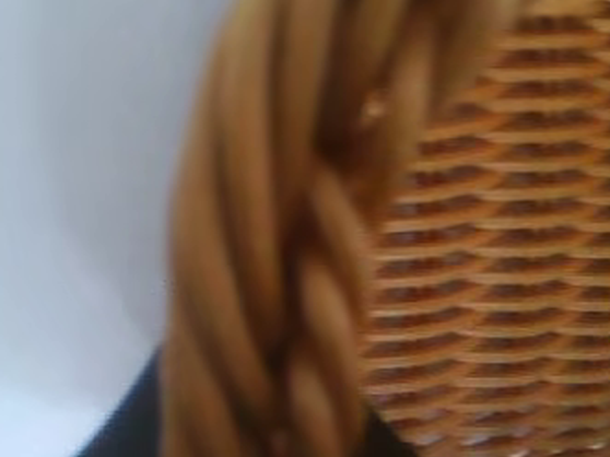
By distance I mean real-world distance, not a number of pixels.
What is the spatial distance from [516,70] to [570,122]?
1.5 centimetres

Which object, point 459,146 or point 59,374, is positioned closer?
point 459,146

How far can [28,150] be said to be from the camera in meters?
0.178

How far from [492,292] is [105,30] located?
87mm

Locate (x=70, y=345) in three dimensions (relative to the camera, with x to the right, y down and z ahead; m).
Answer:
(-0.049, 0.024, 0.197)

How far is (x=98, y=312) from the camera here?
0.196 m

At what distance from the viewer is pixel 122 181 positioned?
187 millimetres

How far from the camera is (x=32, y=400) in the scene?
198 mm

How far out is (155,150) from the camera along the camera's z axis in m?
0.187

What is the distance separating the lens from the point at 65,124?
0.178 metres

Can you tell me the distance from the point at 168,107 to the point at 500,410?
88 millimetres

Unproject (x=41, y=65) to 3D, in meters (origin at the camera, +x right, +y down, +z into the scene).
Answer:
(-0.048, -0.030, 0.173)

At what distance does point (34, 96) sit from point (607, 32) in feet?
0.339

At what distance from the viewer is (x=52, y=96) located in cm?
17.5

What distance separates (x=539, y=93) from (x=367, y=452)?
96 mm

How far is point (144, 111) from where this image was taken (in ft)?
0.601

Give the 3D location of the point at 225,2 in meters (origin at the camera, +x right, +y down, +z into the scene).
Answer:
(-0.015, -0.043, 0.180)

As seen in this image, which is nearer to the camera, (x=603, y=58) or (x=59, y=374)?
(x=603, y=58)

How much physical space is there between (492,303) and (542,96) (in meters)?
0.040

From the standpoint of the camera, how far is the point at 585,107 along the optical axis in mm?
172
